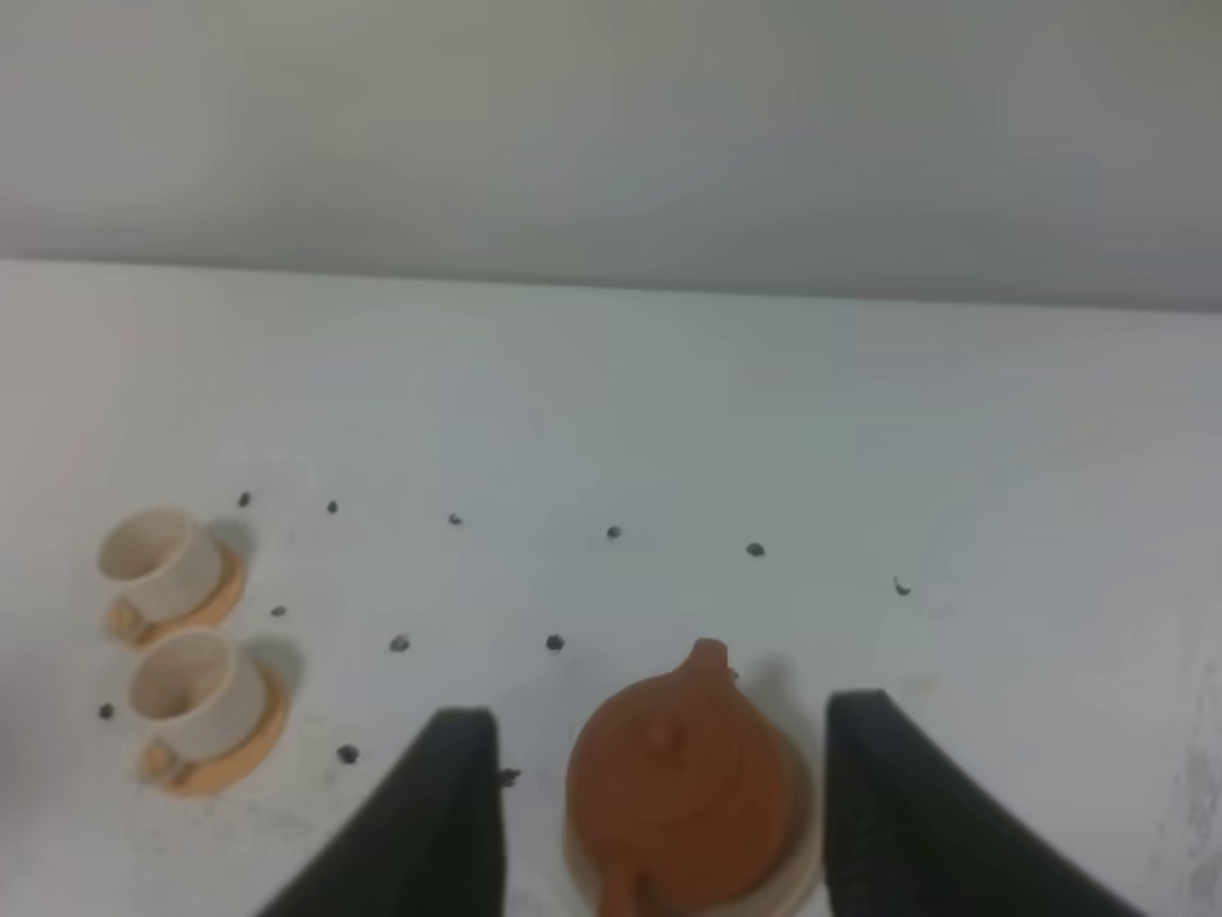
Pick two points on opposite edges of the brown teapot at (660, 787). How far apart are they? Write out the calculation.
Physical size ≈ 8.9 cm
Edge pixels: (570, 818), (783, 747)
Size in pixels = √((783 - 570)² + (818 - 747)²) = 225 px
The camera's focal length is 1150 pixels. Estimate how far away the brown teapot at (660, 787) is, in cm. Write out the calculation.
Distance = focal length · physical size / size in pixels = 1150 · 8.9 / 225 = 45.5 cm
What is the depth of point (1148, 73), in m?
0.58
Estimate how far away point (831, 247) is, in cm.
72.3
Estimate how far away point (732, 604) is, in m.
0.56
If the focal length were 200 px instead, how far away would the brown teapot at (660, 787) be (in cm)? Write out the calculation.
Distance = focal length · physical size / size in pixels = 200 · 8.9 / 225 = 7.9 cm
